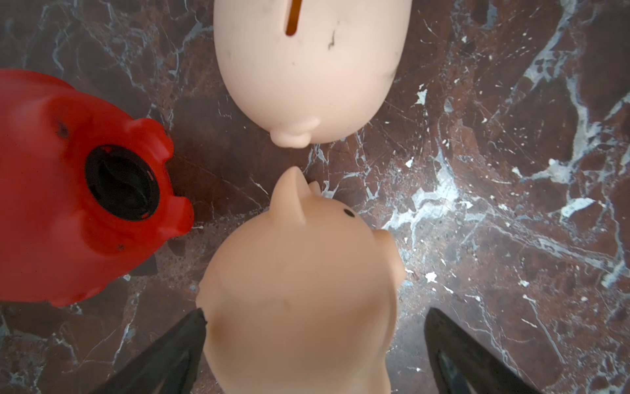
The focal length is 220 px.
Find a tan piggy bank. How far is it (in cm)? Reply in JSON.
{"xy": [299, 289], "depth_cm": 9.7}
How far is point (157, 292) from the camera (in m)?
0.197
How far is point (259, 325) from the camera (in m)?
0.095
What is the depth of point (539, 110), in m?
0.179
